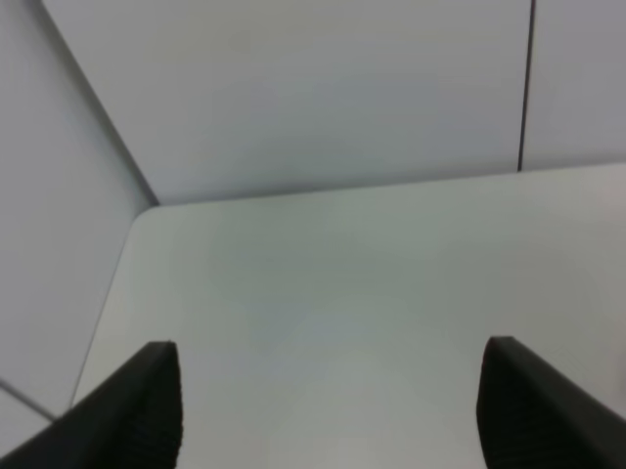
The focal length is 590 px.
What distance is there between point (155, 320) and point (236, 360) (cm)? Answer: Approximately 11.4 cm.
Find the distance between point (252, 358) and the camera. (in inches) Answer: Approximately 20.0 in.
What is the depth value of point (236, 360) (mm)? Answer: Its depth is about 511 mm.
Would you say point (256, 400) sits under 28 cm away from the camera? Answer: no
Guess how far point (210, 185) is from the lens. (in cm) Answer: That's 68.6 cm.
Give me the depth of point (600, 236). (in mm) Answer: The depth is 525 mm.
